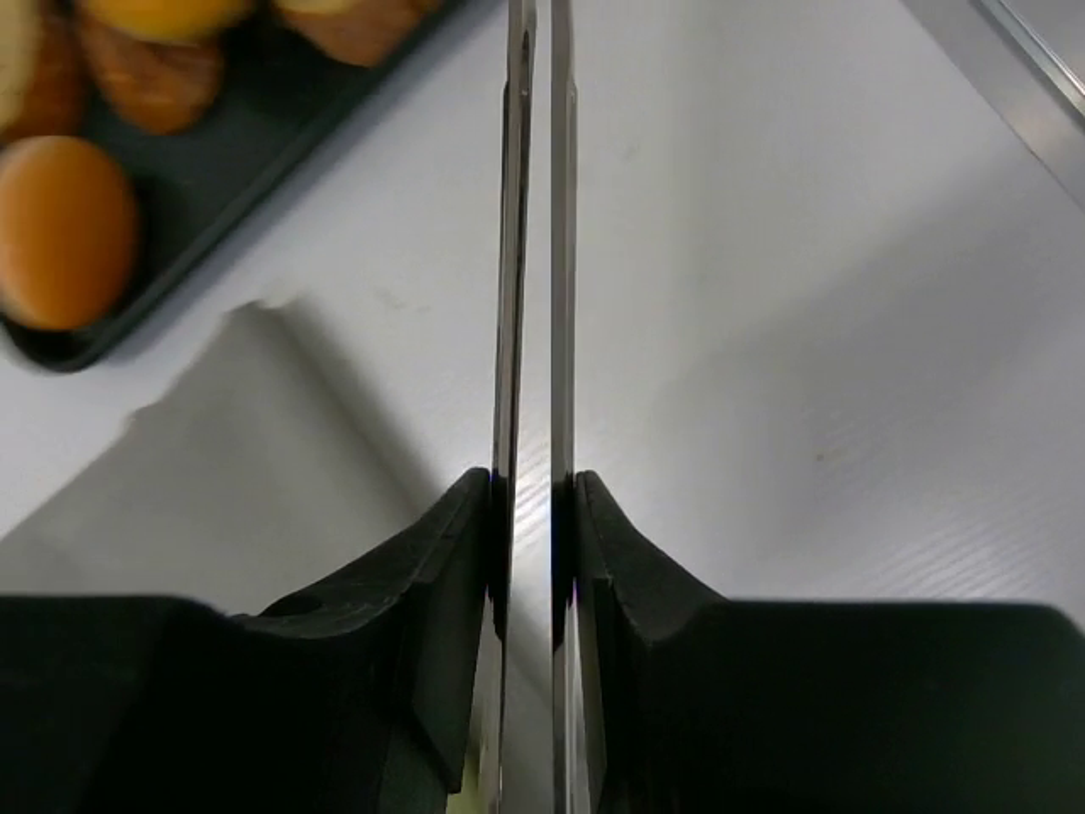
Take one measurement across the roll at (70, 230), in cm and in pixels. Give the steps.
Actual size ~ 8.6 cm
Endpoints: (70, 136), (70, 331)
Apparent size = 331 - 136 = 195 px
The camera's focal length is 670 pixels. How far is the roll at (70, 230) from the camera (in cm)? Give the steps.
Distance from the camera = focal length * actual size / apparent size = 670 * 8.6 / 195 = 29.5 cm
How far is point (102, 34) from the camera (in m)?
0.283
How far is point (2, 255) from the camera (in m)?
0.276
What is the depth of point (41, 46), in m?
0.317
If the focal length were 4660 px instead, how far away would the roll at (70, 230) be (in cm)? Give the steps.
Distance from the camera = focal length * actual size / apparent size = 4660 * 8.6 / 195 = 205.5 cm
